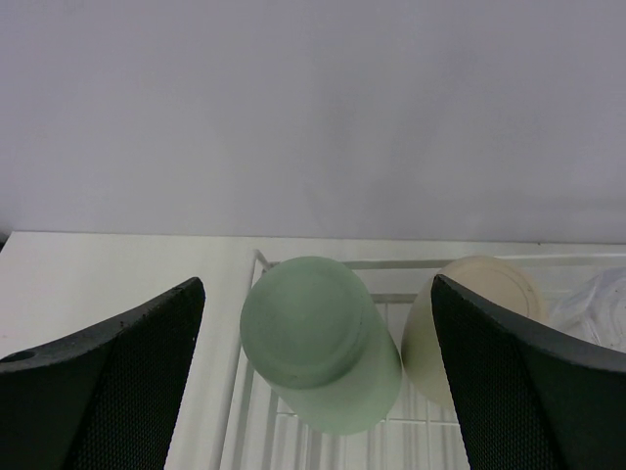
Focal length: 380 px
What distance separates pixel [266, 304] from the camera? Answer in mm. 174 mm
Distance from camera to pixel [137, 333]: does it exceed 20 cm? nope
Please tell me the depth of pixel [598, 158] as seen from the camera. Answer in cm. 24.5 cm
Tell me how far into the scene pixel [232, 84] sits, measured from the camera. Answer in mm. 229 mm
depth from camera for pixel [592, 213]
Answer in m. 0.299 m
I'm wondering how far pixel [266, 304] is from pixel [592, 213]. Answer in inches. 10.8 in
